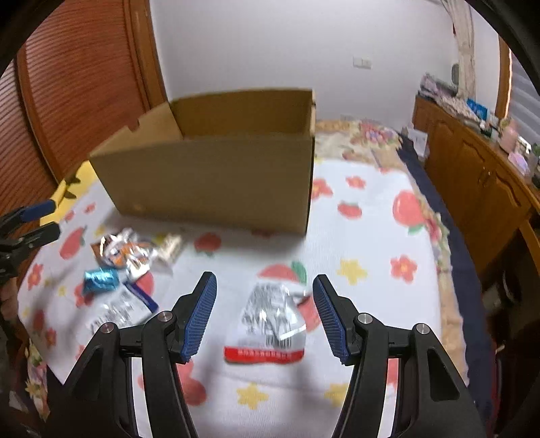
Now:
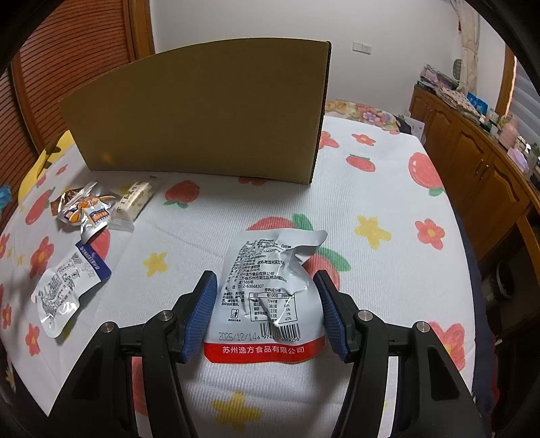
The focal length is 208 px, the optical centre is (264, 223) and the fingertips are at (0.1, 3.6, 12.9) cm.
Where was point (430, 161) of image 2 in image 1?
[416, 196]
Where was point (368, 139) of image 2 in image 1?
[359, 182]
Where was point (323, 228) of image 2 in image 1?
[314, 272]
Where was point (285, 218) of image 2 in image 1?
[286, 265]
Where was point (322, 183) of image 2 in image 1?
[316, 232]
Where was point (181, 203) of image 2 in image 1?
[208, 253]
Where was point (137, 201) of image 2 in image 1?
[173, 252]
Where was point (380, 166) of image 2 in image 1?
[366, 210]
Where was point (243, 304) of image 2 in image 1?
[258, 324]
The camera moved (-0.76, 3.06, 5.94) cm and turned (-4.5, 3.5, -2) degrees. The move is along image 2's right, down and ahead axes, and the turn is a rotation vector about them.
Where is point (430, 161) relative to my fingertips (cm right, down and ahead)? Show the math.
Match in image 1: (416, 196)
Lens distortion: too large to triangulate
Depth by eye ≈ 20.3 cm
Right of the camera ≈ 22.2 cm
Down from the camera ≈ -8.3 cm
From the fingertips = (right, down, depth) − fingertips = (22.2, -8.3, 20.3) − (0.1, 3.6, 12.9) = (22.1, -11.9, 7.4) cm
Between the fingers? no
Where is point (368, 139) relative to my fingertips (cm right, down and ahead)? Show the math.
Match in image 1: (359, 182)
Lens distortion: too large to triangulate
Depth by eye ≈ 24.4 cm
Right of the camera ≈ 14.4 cm
Down from the camera ≈ -11.5 cm
From the fingertips = (right, down, depth) − fingertips = (14.4, -11.5, 24.4) − (0.1, 3.6, 12.9) = (14.3, -15.1, 11.5) cm
Between the fingers? no
